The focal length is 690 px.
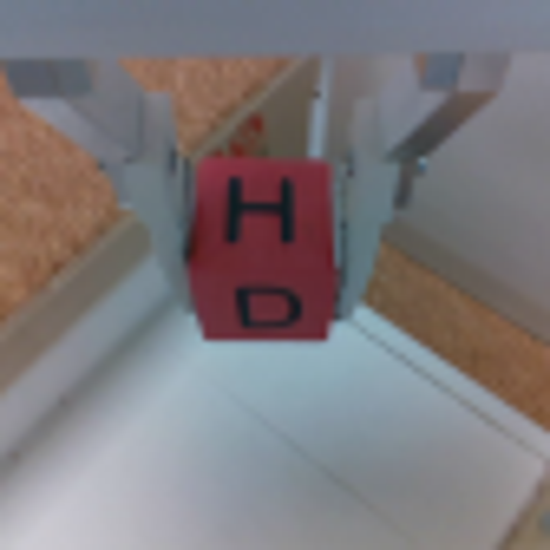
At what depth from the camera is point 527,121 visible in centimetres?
34.8

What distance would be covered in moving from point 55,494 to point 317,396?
0.437ft

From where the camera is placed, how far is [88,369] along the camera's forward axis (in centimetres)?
34.3

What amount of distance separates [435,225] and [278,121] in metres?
0.17

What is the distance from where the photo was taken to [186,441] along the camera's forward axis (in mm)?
339

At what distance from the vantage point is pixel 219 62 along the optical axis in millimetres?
314

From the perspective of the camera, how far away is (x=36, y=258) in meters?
0.27

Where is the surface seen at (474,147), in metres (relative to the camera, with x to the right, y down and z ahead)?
(0.107, -0.071, 0.383)

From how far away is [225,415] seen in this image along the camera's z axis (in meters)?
0.35

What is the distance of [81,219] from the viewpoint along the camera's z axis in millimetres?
276

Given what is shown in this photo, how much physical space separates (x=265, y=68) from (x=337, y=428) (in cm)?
17.8

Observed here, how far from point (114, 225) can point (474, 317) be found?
299 millimetres

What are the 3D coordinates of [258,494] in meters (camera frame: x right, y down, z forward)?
(-0.011, 0.103, 0.327)

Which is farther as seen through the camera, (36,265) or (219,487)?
(219,487)

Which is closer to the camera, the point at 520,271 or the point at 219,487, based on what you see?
the point at 219,487

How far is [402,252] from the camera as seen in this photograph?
0.51 m
